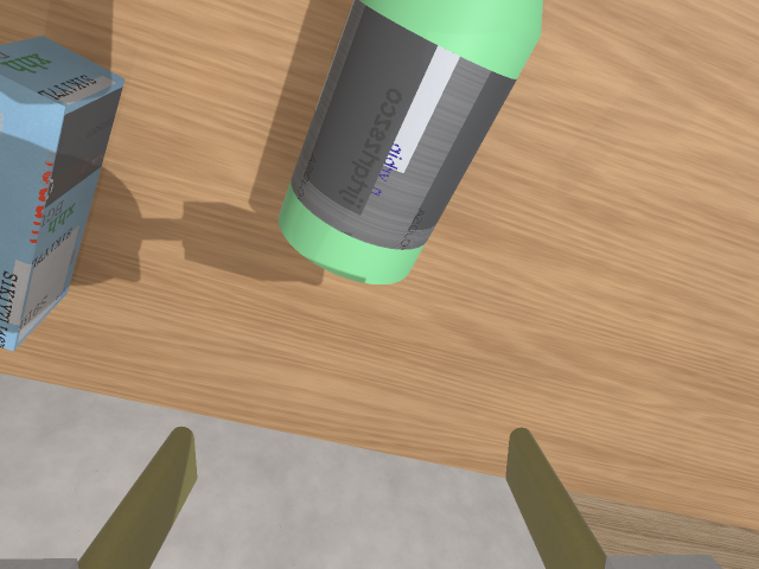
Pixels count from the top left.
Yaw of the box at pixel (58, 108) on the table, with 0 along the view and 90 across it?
31°.
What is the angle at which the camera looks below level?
56°.
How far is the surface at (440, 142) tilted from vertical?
70°.
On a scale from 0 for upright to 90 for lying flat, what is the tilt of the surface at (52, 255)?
0°.
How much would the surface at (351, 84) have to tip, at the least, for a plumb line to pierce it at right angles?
47°.
